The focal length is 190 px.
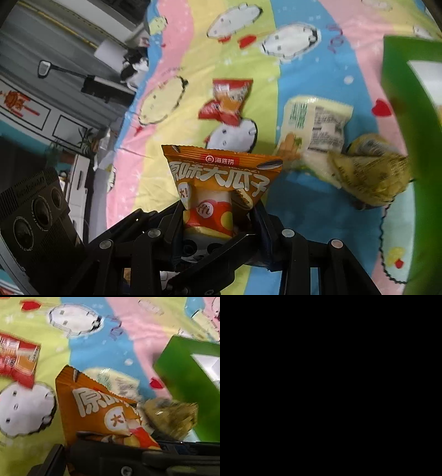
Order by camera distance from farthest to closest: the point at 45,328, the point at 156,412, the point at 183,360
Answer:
the point at 45,328
the point at 183,360
the point at 156,412

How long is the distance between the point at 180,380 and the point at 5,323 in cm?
27.4

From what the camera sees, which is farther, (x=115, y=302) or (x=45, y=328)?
(x=115, y=302)

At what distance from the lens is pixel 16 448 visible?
151mm

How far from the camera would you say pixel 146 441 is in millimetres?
101

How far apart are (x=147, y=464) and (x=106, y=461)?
20mm

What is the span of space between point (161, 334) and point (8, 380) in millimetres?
327

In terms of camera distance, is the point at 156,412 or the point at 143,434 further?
the point at 156,412

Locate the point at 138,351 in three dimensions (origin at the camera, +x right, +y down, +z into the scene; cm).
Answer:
(5.0, -6.1, 32.6)

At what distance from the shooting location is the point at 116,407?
9.8 cm

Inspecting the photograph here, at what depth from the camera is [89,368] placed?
251mm

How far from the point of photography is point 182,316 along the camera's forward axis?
58.5 centimetres

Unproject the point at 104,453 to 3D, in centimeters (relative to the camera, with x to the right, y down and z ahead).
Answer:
(-0.3, 2.9, 8.0)

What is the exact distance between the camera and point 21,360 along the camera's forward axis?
196 mm

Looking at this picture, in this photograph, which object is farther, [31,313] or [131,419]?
[31,313]

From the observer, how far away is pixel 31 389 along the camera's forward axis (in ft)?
0.655

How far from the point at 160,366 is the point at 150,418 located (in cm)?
12.6

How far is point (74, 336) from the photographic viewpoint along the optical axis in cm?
28.6

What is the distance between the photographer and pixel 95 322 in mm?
338

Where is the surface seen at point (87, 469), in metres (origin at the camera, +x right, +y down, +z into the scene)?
(-0.011, 0.038, 0.082)

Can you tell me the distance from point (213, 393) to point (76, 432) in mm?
187

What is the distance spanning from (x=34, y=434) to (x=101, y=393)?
0.344 feet

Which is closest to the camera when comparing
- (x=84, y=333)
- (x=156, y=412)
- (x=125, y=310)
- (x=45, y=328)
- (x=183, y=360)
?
(x=156, y=412)
